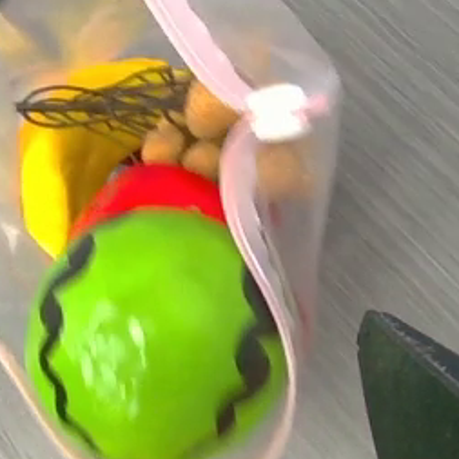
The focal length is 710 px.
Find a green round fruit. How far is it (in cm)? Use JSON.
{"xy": [156, 365], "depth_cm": 19.5}
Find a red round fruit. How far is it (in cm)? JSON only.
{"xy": [144, 185], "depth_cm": 23.1}
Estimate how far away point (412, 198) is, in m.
0.458
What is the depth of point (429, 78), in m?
0.476
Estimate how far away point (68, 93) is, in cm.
23.5
